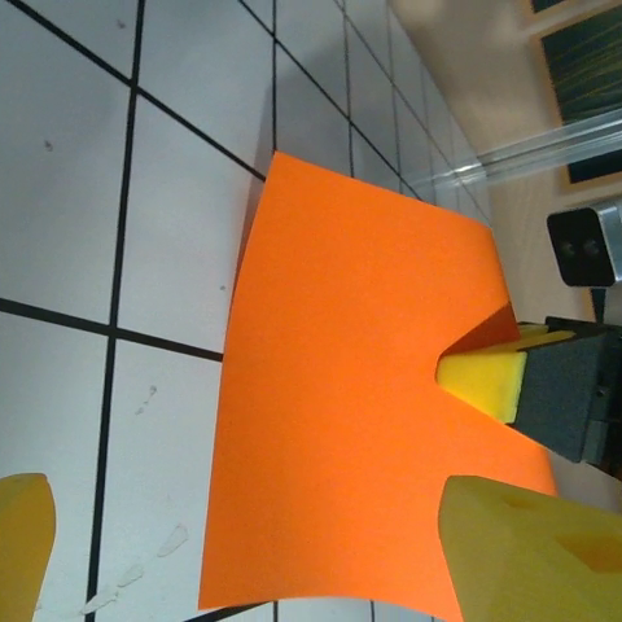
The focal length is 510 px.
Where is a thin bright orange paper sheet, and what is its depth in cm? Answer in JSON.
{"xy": [364, 281], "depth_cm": 24.3}
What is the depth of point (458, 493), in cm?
8.7
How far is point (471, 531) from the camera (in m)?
0.083
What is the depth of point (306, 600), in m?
0.244
